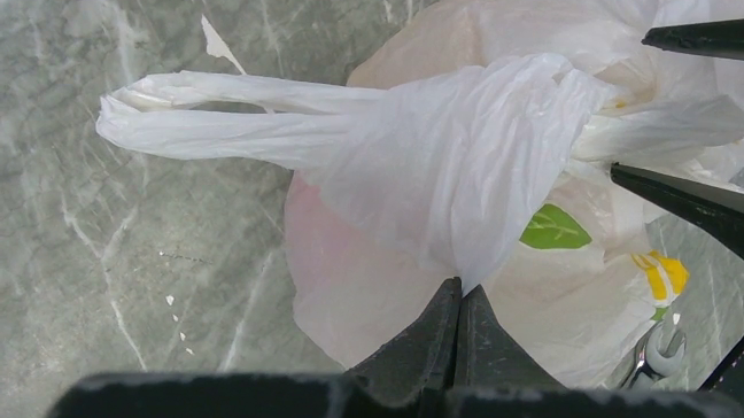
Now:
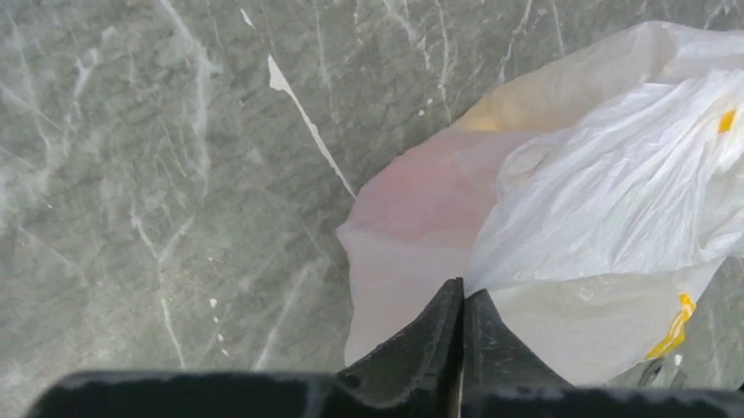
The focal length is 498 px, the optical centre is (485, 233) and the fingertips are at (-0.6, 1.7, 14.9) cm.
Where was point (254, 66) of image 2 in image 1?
[186, 29]
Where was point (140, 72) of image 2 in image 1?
[49, 46]
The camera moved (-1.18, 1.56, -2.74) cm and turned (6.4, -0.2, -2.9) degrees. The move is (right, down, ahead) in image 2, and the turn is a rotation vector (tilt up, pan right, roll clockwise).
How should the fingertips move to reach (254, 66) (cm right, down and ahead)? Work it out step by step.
In image 1: (186, 29)
Lens distortion: small
Corrected for the turn = (186, 29) rotated by (-6.4, 0.2, 2.9) degrees = (209, 78)
Disparity in x = 209 − 254 = -45 px
Pixels from centre = 209 − 485 = -276 px
Depth = (focal length × move right − pixels from centre × move ahead) / disparity = (498 × (-1.18) − (-276) × (-2.74)) / (-45) = (-587.64 − 756.24) / (-45) = -1343.88 / (-45) = 29.9 cm
Right of the camera ≈ -14.0 cm
Down from the camera ≈ -10.2 cm
Offset = (right, down, depth) − fingertips = (-14.0, -10.2, 29.9) − (-0.6, 1.7, 14.9) = (-13.4, -11.9, 15.0) cm
Between the fingers? no
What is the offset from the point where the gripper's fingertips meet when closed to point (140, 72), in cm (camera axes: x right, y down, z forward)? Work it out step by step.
In image 1: (49, 46)
Lens distortion: small
Corrected for the turn = (49, 46) rotated by (-6.4, 0.2, 2.9) degrees = (76, 87)
Disparity in x = 76 − 140 = -64 px
Pixels from centre = 76 − 485 = -409 px
Depth = (focal length × move right − pixels from centre × move ahead) / disparity = (498 × (-1.18) − (-409) × (-2.74)) / (-64) = (-587.64 − 1120.66) / (-64) = -1708.3 / (-64) = 26.7 cm
Right of the camera ≈ -18.8 cm
Down from the camera ≈ -8.8 cm
Offset = (right, down, depth) − fingertips = (-18.8, -8.8, 26.7) − (-0.6, 1.7, 14.9) = (-18.2, -10.5, 11.8) cm
Between the fingers? no
